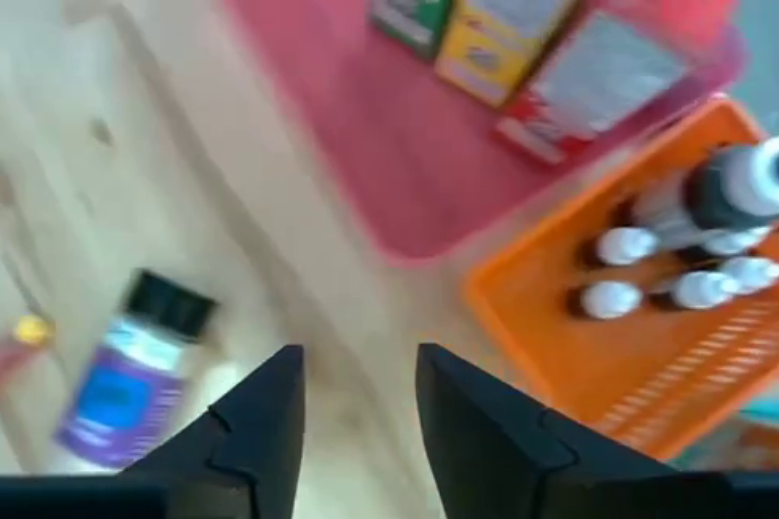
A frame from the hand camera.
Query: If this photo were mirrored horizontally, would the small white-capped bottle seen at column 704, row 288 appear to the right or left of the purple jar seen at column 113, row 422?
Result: left
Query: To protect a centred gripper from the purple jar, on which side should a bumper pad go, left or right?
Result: left
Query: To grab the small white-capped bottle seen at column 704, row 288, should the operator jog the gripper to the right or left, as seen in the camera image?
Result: right
